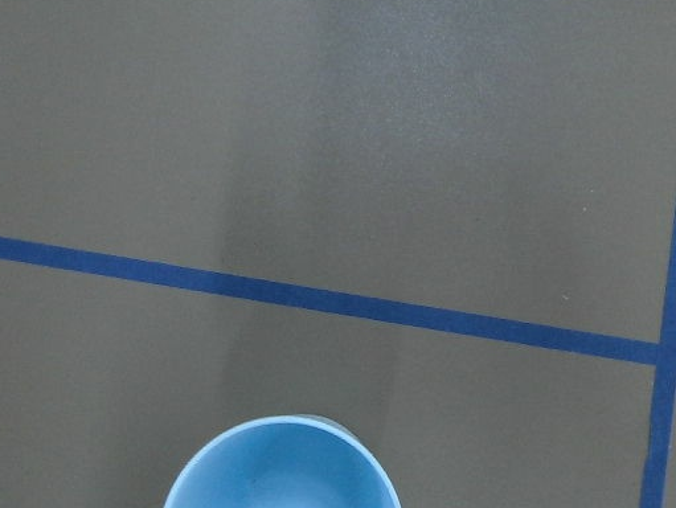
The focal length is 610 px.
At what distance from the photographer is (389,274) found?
0.919 feet

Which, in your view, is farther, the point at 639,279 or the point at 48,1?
the point at 48,1

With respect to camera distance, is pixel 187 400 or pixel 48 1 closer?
pixel 187 400

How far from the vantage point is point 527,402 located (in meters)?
0.272

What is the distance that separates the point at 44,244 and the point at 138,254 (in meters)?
0.044

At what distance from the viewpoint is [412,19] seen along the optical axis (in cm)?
29.1

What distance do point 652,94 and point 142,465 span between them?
0.954ft

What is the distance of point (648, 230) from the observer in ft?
0.907

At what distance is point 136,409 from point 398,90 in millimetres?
190

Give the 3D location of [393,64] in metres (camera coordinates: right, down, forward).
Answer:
(0.026, -0.090, 0.289)

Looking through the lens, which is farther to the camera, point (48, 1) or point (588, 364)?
point (48, 1)

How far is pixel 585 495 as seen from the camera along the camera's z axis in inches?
10.54

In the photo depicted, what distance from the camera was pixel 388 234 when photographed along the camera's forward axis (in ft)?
0.924

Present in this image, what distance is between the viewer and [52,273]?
286mm

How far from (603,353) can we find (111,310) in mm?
225

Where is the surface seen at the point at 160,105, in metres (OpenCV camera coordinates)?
(-0.084, -0.070, 0.292)

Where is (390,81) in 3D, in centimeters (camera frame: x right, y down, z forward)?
(2.5, -8.2, 28.8)

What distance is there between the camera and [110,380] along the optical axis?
0.281 meters

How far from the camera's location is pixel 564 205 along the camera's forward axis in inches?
11.00

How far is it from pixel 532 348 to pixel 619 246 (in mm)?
62

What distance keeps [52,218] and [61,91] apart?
0.200 feet
